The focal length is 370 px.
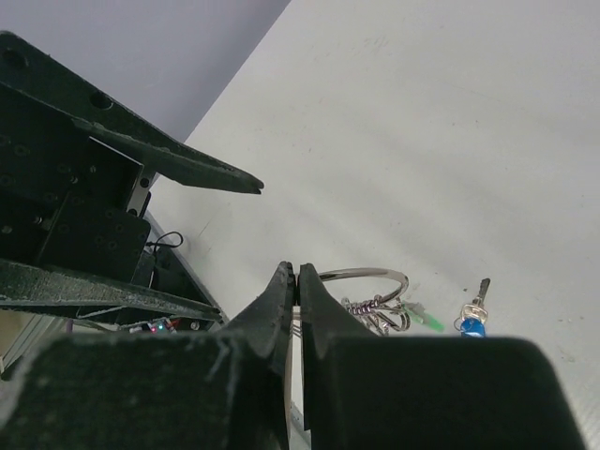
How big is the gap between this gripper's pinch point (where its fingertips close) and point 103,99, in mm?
117

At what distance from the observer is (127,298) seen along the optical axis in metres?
0.152

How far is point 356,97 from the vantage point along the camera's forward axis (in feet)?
1.820

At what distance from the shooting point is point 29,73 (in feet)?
0.494

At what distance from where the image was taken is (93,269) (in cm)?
19.0

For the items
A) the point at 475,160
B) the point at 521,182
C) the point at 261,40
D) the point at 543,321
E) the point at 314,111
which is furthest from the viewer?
the point at 261,40

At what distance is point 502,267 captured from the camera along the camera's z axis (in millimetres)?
378

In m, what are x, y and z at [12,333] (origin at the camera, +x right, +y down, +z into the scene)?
(-0.639, 0.234, 0.799)

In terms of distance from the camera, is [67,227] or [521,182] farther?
[521,182]

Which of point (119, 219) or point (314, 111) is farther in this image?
point (314, 111)

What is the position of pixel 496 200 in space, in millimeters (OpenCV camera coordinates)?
(217, -31, 403)

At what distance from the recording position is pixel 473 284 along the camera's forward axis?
15.19 inches

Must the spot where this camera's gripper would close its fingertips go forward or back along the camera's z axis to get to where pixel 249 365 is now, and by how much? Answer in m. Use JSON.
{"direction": "back", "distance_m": 0.112}

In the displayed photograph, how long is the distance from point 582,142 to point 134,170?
43.0 cm

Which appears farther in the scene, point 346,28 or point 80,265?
point 346,28

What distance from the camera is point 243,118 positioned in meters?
0.677

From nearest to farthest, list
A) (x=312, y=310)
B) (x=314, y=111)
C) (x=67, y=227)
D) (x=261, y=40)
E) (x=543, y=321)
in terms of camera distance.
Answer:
(x=312, y=310) < (x=67, y=227) < (x=543, y=321) < (x=314, y=111) < (x=261, y=40)

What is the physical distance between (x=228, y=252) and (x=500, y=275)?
38.3cm

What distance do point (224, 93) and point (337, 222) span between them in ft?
1.345

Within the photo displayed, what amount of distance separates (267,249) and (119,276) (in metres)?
0.346

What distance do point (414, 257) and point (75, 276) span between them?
35.8 centimetres

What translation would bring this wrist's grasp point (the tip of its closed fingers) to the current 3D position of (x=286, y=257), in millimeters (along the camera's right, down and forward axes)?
(-20, 24, 371)

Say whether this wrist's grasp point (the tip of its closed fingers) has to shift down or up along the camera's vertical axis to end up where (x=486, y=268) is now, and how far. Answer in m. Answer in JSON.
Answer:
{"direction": "down", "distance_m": 0.026}

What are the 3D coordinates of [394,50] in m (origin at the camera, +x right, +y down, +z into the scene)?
(0.141, -0.269, 0.550)

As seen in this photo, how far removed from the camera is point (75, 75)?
0.160 m

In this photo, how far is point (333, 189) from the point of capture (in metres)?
0.519

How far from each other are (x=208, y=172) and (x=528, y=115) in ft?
1.327
